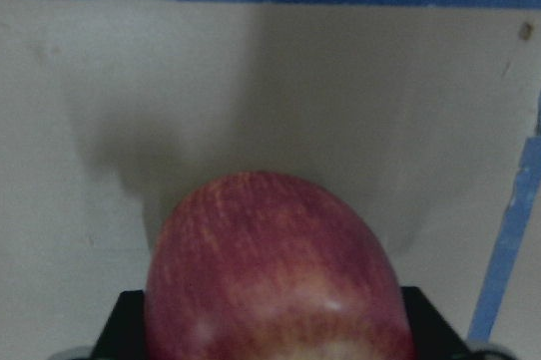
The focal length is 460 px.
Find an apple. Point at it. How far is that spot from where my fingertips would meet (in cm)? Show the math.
Where the fingertips would meet: pixel (268, 302), depth: about 16.0 cm
Apple: pixel (274, 275), depth: about 11.8 cm
Forward = object depth - fingertip depth = 11.8 - 16.0 = -4.2 cm
Right of the fingertips: about -0.1 cm
Down from the fingertips: about -2.3 cm
Straight-line distance = sqrt(forward^2 + right^2 + down^2) = sqrt((-4.2)^2 + (-0.1)^2 + (-2.3)^2) = 4.8 cm
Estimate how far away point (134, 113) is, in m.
0.150
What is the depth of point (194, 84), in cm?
14.7
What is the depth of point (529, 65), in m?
0.149
